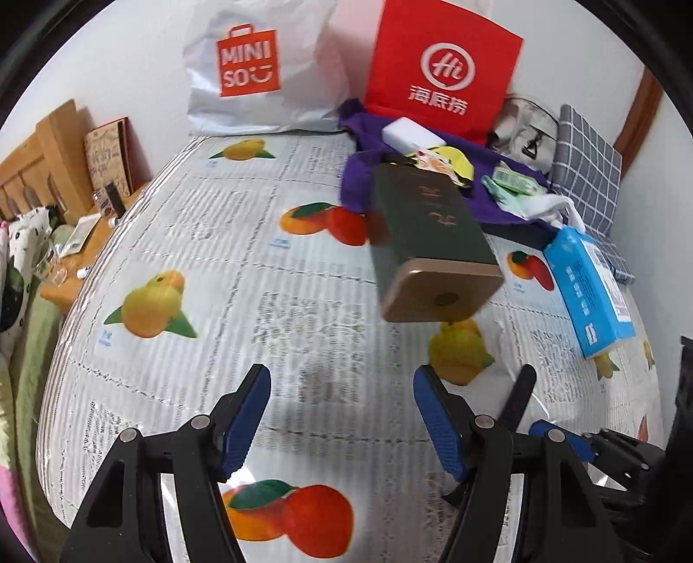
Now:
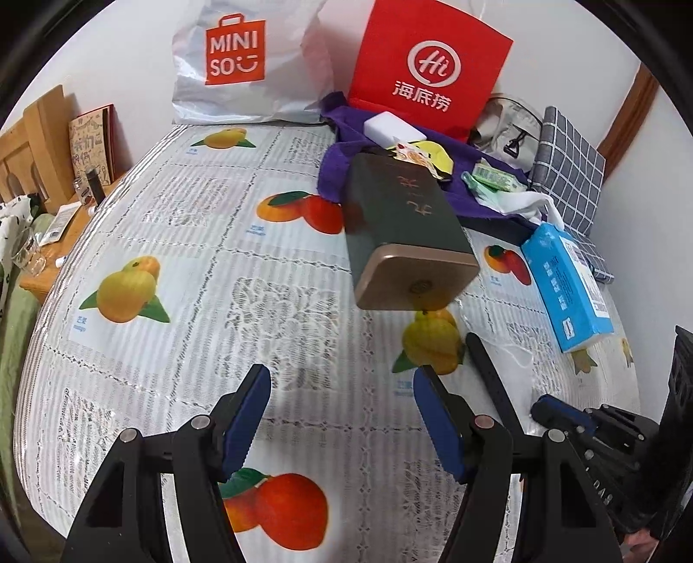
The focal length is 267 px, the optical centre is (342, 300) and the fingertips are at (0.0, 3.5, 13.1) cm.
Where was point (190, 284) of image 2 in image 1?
[216, 299]
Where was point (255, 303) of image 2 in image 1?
[282, 318]
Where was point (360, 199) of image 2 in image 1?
[382, 210]
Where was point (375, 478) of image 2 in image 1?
[400, 489]
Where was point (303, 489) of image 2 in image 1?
[329, 500]
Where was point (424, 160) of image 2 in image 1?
[445, 167]
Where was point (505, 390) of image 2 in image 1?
[527, 399]
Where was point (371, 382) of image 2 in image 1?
[397, 394]
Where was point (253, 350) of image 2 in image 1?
[281, 365]
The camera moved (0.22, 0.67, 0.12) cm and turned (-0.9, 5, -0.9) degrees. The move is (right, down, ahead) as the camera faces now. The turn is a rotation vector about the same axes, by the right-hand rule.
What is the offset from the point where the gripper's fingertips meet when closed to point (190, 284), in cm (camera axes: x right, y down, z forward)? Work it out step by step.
Same point in image 1: (216, 299)
Lens distortion: too large to triangulate
Depth by eye: about 17.5 cm
Right of the camera: about -11.2 cm
Down from the camera: about -1.2 cm
From the fingertips = (right, down, depth) - fingertips = (-11.2, -1.2, 17.5) - (0.0, 3.5, 13.1) = (-11.2, -4.7, 4.4) cm
Would closing now pinch that exact spot? no
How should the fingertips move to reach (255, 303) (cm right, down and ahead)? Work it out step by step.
Same point in image 1: (282, 318)
Lens distortion: small
With the camera's turn undone = (282, 318) rotated by (0.9, -5, 0.9) degrees = (257, 313)
Disparity in y = 313 - 303 = 10 px
Pixels from centre = 313 - 300 = 13 px
Depth = (focal length * move down - pixels from centre * move ahead) / disparity = (267 * 0.67 - 13 * 0.12) / 10 = (178.89 - 1.56) / 10 = 177.33 / 10 = 17.7 cm
Right of the camera: about -6.0 cm
Down from the camera: about 0.2 cm
From the fingertips = (right, down, depth) - fingertips = (-6.0, 0.2, 17.7) - (0.0, 3.5, 13.1) = (-6.0, -3.3, 4.6) cm
Would closing now pinch that exact spot? no
